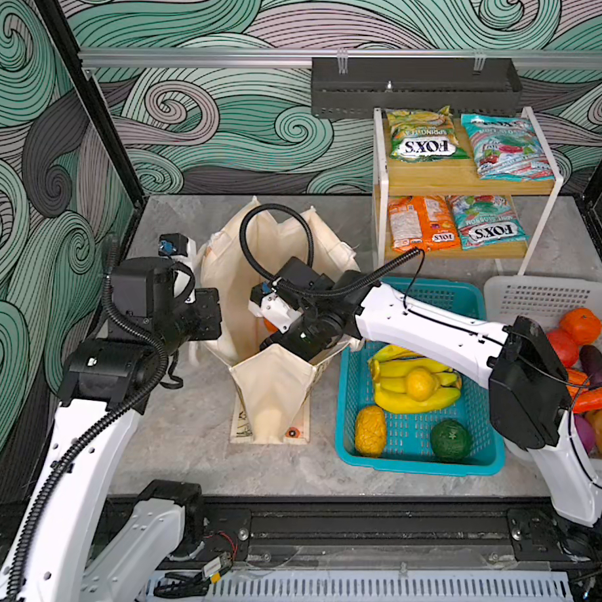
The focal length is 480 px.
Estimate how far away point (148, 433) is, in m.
0.856
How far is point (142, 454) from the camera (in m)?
0.833
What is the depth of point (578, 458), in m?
0.584
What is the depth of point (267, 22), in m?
0.936
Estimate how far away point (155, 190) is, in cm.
127.0
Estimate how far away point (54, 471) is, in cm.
41.6
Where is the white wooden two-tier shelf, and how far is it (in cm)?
(481, 184), 78.5 cm
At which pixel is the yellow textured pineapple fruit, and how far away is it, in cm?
(370, 427), 81.2 cm
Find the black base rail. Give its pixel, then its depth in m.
(124, 528), 0.580 m
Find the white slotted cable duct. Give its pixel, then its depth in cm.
(189, 587), 73.3 cm
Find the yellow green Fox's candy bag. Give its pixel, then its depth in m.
(412, 135), 0.817 m
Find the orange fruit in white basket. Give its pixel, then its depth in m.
(581, 324), 0.929 m
